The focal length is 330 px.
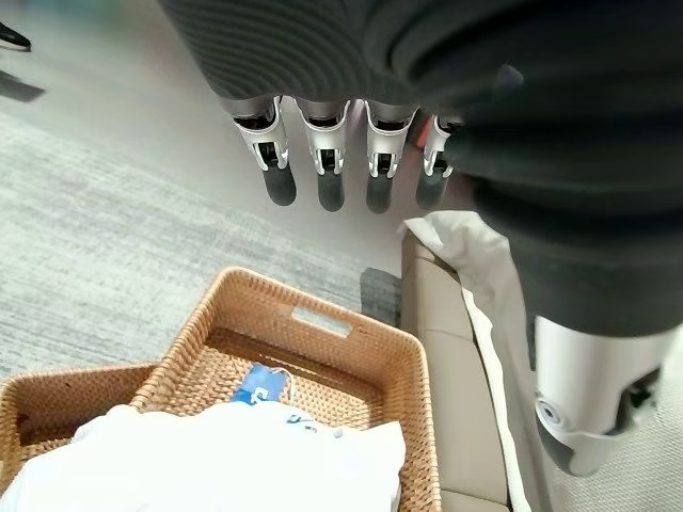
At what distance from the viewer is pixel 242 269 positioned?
15.32 inches

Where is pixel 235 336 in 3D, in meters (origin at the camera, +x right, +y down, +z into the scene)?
(-0.147, 0.082, 0.429)

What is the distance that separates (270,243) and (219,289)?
444mm

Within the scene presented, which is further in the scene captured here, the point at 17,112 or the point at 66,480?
the point at 17,112

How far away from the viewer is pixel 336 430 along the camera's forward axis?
33.7cm

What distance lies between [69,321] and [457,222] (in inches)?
27.41

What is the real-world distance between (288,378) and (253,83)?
391 mm

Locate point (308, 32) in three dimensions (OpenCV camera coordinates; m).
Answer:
(-0.007, -0.045, 0.061)

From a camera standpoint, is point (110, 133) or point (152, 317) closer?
point (152, 317)

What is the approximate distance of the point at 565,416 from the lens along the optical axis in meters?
0.079

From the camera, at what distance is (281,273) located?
74.6cm

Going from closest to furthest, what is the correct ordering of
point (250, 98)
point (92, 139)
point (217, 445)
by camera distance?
point (250, 98)
point (217, 445)
point (92, 139)

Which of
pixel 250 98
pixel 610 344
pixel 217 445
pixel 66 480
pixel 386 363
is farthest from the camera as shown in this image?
pixel 386 363

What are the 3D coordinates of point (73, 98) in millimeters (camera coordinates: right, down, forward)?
(-735, -469, 876)

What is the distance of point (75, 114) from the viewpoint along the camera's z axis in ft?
2.727

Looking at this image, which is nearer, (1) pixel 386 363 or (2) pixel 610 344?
(2) pixel 610 344

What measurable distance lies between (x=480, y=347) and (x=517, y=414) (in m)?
0.110

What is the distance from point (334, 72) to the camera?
0.070m

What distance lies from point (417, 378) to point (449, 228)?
38.7cm

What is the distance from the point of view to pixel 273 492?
9.29 inches

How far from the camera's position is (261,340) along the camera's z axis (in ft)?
1.446

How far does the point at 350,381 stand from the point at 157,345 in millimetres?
305

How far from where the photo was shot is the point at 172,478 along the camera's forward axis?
0.676ft
